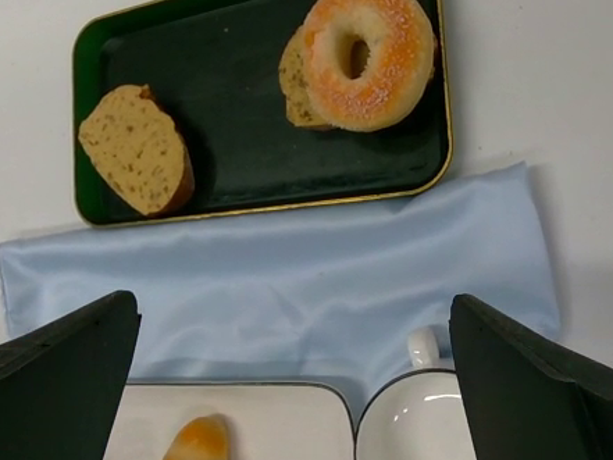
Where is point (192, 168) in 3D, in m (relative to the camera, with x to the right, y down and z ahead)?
(-0.091, -0.049, 0.436)

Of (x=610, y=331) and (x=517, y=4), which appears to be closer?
(x=610, y=331)

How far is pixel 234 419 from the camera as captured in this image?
1.290 feet

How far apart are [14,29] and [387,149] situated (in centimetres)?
39.4

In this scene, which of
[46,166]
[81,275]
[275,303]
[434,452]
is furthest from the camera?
[46,166]

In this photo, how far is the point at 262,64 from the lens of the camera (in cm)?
41.8

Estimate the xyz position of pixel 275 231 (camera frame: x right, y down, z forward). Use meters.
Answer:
(-0.022, 0.001, 0.390)

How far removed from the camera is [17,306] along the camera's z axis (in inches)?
19.10

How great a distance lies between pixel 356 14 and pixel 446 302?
0.187 m

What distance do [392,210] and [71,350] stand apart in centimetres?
26.8

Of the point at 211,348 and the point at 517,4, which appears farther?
the point at 211,348

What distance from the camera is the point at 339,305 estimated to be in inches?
14.90

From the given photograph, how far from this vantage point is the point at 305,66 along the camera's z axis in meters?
0.348

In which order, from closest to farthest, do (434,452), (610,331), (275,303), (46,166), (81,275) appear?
(610,331) → (434,452) → (275,303) → (81,275) → (46,166)

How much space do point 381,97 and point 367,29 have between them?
4.4cm

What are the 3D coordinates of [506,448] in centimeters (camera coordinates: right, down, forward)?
(3.8, 4.2, 10.3)

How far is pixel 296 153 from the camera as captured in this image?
0.403 metres

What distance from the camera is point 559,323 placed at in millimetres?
326

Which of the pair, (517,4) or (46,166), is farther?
(46,166)

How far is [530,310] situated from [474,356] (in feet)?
0.747

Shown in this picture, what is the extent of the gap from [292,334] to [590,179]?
22.2 cm

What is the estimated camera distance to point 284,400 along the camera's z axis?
0.375 m

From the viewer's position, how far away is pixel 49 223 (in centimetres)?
49.7
